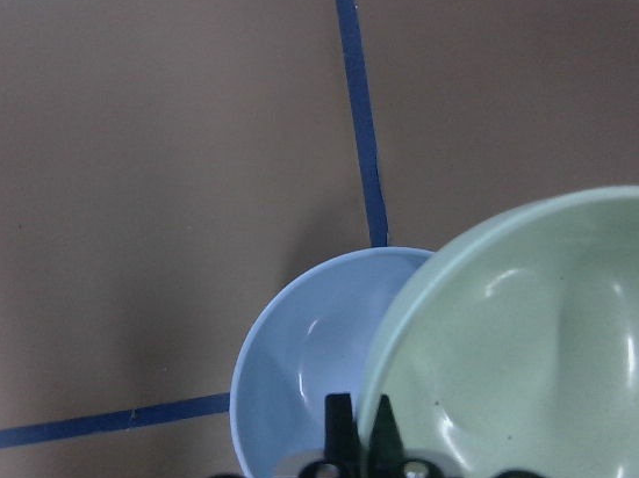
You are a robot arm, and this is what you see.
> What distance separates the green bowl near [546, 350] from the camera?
18.3 centimeters
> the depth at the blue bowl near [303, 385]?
27.2 centimeters
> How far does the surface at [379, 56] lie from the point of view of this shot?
27.1 centimeters
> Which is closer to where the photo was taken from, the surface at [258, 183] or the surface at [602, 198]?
the surface at [602, 198]
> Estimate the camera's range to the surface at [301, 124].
27.3 centimeters
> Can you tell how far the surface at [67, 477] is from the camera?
28.6 centimeters
